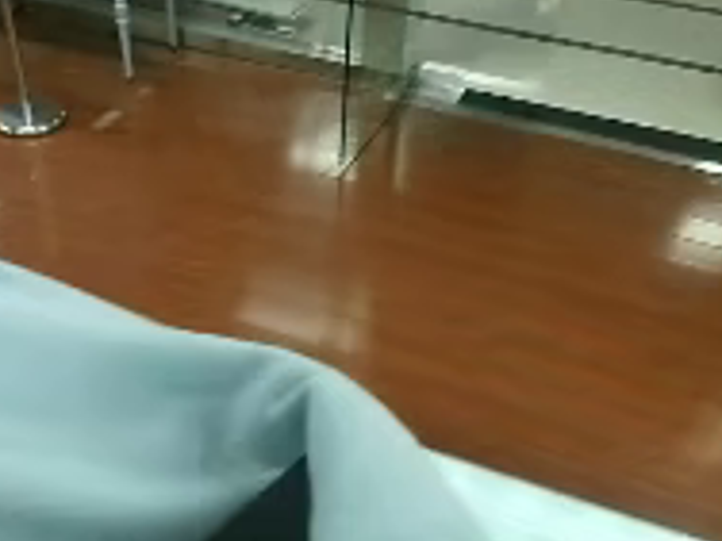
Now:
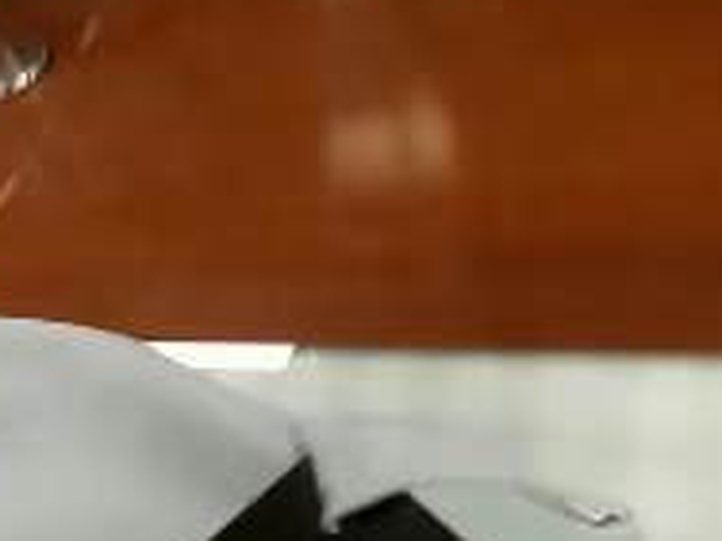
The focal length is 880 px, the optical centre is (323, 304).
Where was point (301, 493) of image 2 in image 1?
on the gripper
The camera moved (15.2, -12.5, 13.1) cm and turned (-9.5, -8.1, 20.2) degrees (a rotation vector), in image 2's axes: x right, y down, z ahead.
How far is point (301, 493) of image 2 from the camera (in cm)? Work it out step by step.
Match in image 1: it moves with the camera, so can't triangulate
Estimated depth ≈ 16.9 cm
